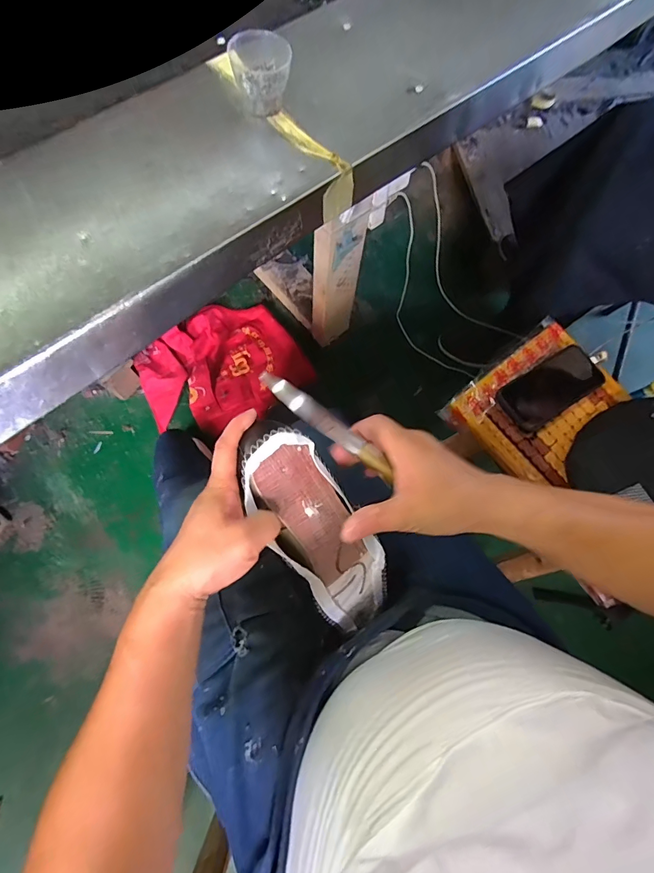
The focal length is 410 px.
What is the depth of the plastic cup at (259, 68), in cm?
45.1
